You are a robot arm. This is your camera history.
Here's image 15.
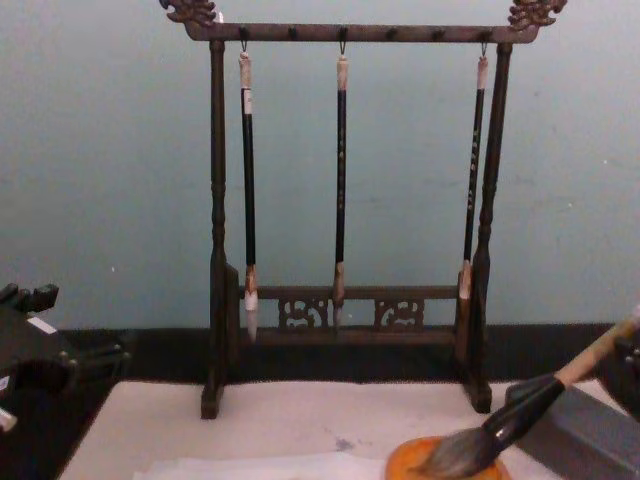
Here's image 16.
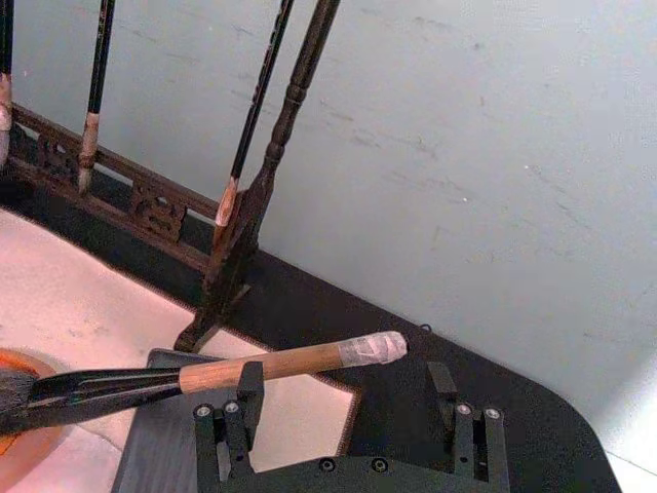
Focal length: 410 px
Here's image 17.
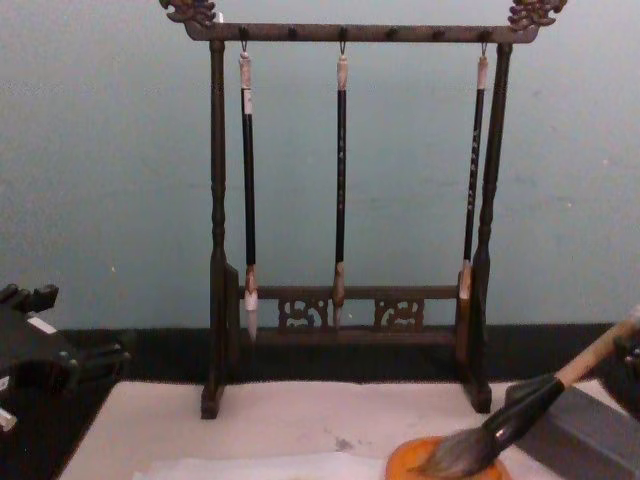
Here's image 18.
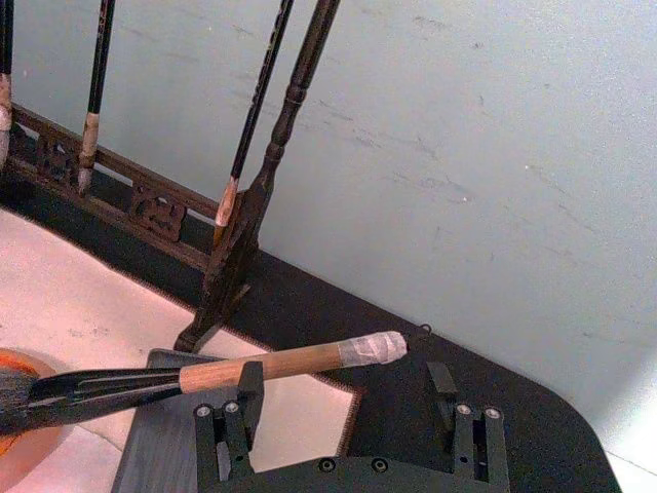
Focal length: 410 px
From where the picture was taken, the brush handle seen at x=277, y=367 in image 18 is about 0.201 metres away.
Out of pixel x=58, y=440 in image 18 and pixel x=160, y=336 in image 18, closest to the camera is pixel x=58, y=440 in image 18.
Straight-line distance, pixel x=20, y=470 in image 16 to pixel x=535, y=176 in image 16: 0.443 metres.
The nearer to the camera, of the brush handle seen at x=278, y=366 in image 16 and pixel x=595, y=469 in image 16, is the brush handle seen at x=278, y=366 in image 16.
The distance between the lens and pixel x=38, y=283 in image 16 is 0.316 metres.
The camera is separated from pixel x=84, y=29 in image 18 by 0.463 metres.
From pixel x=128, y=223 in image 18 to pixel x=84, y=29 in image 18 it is 0.293 metres.
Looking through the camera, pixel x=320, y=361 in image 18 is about 0.203 metres away.
